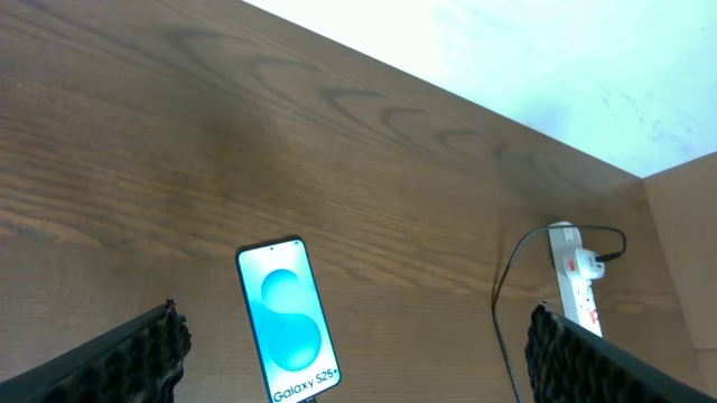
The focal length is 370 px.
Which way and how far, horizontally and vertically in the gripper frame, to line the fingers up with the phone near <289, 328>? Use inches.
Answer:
It's 2.8 in to the left and 8.0 in down.
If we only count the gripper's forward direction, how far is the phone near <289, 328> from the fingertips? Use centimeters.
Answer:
The phone near <289, 328>: 20.2 cm.
